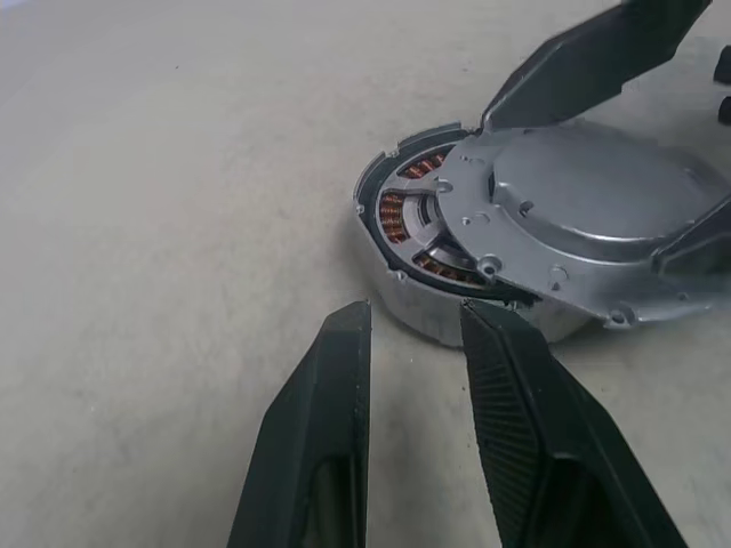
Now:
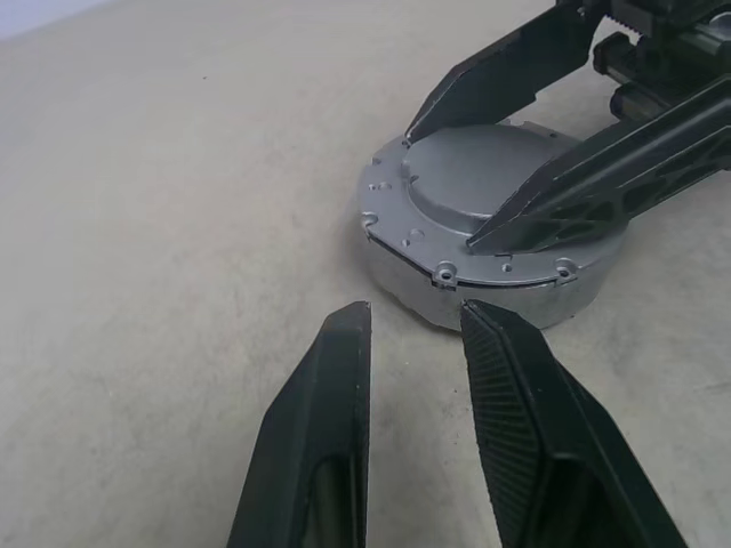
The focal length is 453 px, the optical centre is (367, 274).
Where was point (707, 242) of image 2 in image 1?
hidden
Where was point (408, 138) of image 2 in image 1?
moved
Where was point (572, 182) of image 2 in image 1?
moved
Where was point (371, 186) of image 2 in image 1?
moved
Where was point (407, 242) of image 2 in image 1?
moved
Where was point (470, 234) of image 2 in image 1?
moved
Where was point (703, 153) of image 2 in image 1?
moved
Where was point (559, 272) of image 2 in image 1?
moved
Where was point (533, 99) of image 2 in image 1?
moved
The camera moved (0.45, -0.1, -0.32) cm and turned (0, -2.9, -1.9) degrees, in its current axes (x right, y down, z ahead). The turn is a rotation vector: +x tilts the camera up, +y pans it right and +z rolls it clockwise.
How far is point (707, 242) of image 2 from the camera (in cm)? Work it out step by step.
Same point in image 1: hidden, so can't triangulate
Depth by eye ≈ 16.3 cm
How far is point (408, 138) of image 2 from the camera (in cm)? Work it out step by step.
Same point in image 1: it moved, so can't triangulate
Depth by eye ≈ 16.8 cm
